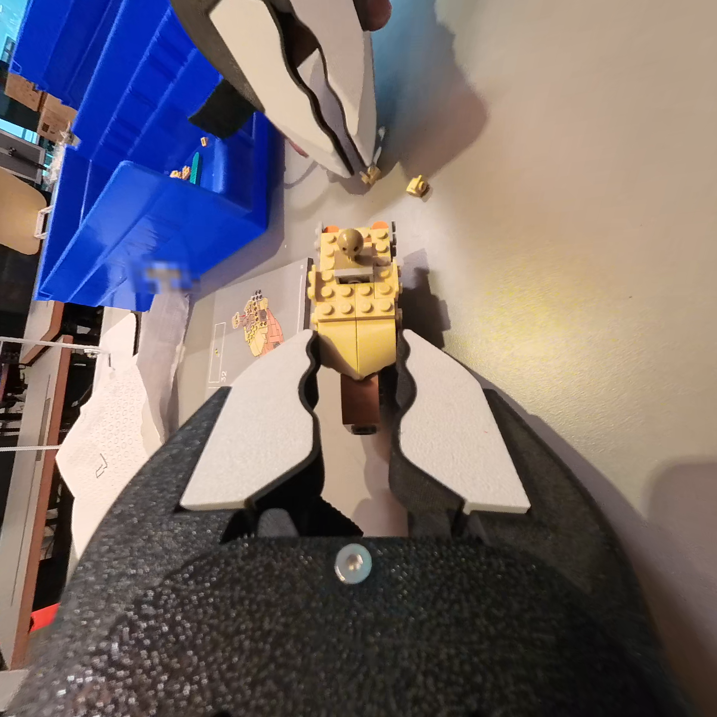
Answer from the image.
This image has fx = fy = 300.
estimated depth of the spot at pixel (622, 209) ... 11 centimetres
the grey desk @ (562, 232) depth ... 13 centimetres
real distance the spot at pixel (413, 322) to the spot at pixel (47, 440) ... 167 centimetres
the model @ (355, 295) distance from viewpoint ... 13 centimetres
the spot at pixel (74, 338) depth value ... 155 centimetres
